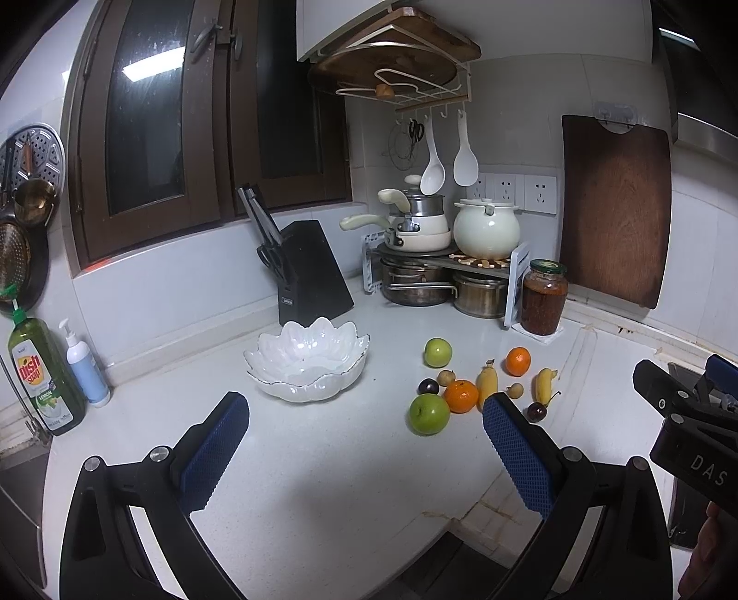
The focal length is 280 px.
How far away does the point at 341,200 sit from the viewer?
78.8 cm

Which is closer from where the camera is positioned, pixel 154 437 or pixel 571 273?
pixel 154 437

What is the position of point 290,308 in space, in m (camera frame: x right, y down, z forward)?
(-0.163, -0.012, 0.600)

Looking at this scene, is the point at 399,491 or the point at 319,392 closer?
the point at 399,491

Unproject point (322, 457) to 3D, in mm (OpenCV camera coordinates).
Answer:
(-52, 173, 308)

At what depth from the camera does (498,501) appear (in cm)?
22.4

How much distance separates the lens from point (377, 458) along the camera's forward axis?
304 millimetres

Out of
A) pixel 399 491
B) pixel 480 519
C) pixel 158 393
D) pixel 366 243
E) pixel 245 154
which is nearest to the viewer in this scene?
pixel 480 519

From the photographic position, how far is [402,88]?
18.74 inches

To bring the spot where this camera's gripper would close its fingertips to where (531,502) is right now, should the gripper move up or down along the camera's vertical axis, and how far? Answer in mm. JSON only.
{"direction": "down", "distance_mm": 23}

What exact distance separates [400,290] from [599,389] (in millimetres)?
498

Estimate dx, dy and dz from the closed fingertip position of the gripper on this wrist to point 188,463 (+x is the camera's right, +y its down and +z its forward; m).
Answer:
(-0.050, 0.008, -0.069)

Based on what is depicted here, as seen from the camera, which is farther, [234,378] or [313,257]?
[313,257]

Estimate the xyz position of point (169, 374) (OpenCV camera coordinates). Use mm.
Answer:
(-406, 125, 477)

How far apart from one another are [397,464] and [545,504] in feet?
0.873

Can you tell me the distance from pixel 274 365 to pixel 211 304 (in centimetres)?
24.1

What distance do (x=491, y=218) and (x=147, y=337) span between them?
0.772 metres

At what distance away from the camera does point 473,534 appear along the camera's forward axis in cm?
19.9

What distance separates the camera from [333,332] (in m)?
0.504

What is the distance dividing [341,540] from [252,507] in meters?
0.104

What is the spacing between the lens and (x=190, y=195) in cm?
47.9

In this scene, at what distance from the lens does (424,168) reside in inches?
25.63

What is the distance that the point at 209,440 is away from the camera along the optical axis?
73mm

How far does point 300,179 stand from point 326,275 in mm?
297

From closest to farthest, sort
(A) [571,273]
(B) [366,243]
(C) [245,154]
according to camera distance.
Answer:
(A) [571,273]
(C) [245,154]
(B) [366,243]

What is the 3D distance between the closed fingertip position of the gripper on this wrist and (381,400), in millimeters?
285

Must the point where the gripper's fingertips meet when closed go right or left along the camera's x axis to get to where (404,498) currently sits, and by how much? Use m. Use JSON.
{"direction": "right", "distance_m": 0.041}
